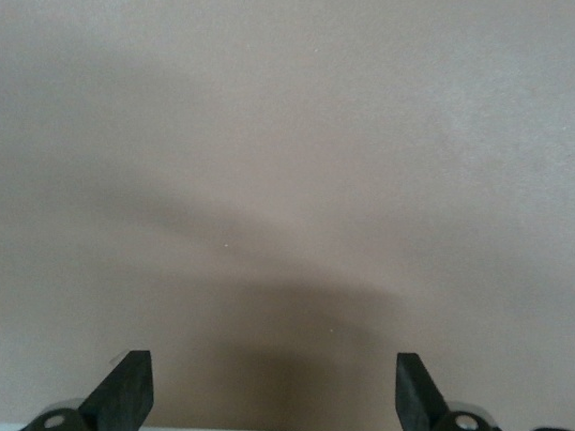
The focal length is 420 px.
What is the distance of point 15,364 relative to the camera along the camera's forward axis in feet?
1.02

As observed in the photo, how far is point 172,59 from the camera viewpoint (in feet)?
0.82

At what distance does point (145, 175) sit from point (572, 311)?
31.1 cm

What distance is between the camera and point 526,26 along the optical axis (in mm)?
240

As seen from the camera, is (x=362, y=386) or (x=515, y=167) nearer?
(x=515, y=167)

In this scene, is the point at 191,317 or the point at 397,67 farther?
the point at 191,317

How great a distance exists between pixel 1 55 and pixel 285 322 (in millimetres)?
246

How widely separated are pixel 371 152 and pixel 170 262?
0.502 feet

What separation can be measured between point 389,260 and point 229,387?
153 mm

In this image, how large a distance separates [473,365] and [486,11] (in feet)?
0.79

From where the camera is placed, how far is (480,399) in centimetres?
30.9

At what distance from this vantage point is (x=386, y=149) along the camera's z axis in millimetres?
262

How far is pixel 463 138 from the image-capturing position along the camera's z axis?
258 mm

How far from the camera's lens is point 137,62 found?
25.2cm

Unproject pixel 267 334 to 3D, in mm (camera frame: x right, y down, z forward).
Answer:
(-15, 86, 299)

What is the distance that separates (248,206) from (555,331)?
0.24 m

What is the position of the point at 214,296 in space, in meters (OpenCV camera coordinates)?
(-0.051, 0.057, 0.292)

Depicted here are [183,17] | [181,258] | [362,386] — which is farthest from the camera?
[362,386]

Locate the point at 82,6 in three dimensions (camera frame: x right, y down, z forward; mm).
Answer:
(-120, -122, 245)

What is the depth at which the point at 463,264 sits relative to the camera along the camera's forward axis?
0.920 ft

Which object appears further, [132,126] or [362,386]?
[362,386]

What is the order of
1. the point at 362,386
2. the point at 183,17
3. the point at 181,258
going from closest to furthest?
the point at 183,17
the point at 181,258
the point at 362,386

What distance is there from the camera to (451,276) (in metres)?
0.28
